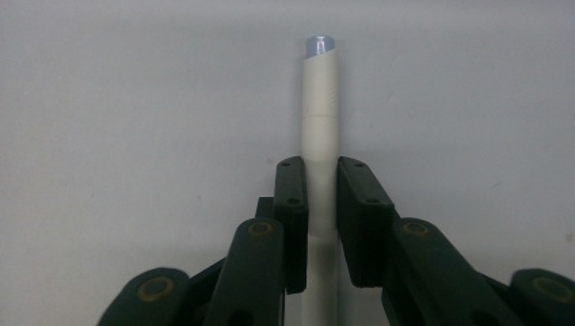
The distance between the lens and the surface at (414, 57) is 115 mm.
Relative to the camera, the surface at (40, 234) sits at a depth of 110 mm.
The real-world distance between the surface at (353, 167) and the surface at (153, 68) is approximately 85 mm.
